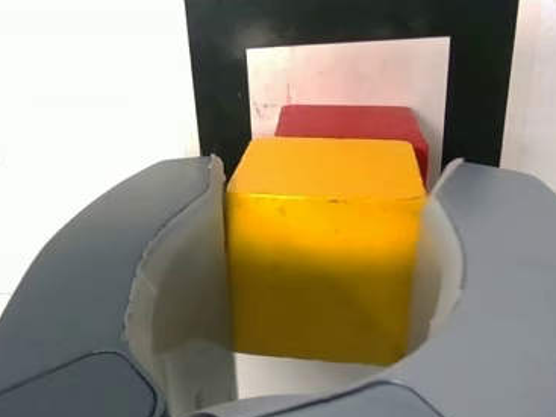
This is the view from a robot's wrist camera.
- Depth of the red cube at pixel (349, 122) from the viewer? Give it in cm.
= 17.9
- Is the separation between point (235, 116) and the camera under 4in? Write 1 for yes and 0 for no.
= 0
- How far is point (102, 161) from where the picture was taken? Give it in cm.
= 20.5
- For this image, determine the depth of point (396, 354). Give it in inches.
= 4.7
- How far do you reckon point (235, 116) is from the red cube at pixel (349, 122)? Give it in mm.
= 39
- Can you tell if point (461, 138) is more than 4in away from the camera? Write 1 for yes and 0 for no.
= 1
